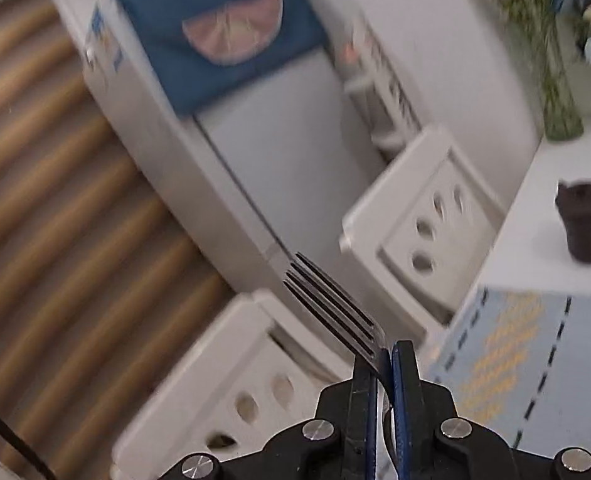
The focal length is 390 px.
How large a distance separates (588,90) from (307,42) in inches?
30.78

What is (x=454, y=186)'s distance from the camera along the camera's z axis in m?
0.710

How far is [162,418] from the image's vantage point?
46.9cm

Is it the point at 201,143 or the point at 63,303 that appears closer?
the point at 201,143

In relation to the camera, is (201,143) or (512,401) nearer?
(512,401)

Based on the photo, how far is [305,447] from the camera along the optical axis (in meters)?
0.074

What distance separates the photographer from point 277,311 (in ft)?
1.907

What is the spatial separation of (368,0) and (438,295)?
25.65 inches

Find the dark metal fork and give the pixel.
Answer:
(332, 306)

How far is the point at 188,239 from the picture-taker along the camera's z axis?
1557mm

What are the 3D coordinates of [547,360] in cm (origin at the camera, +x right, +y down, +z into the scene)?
(28.9, 14.2, 36.6)

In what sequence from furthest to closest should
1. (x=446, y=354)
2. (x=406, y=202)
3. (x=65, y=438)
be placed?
1. (x=65, y=438)
2. (x=406, y=202)
3. (x=446, y=354)

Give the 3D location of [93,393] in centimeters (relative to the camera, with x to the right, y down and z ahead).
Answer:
(-84.5, 59.0, 132.5)

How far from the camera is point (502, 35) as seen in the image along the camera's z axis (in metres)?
0.656

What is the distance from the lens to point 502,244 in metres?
0.577

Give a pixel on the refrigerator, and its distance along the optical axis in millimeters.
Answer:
(284, 139), 1053 millimeters

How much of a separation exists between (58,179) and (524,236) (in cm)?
150.9

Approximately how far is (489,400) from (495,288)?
19.6 cm

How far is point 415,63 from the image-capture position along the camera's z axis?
2.548ft
